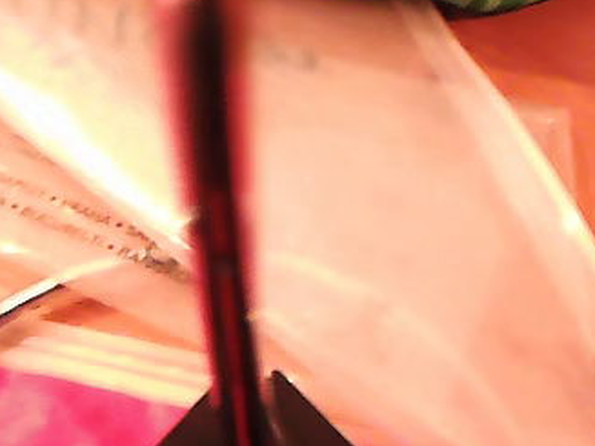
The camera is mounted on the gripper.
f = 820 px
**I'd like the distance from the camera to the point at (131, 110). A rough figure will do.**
208 millimeters

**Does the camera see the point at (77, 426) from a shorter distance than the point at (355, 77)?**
Yes

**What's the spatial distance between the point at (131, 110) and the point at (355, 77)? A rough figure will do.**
59 millimeters

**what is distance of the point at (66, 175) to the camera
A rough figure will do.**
194 millimeters

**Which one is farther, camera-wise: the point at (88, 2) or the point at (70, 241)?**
The point at (88, 2)

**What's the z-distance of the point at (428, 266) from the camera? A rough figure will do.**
185 millimeters

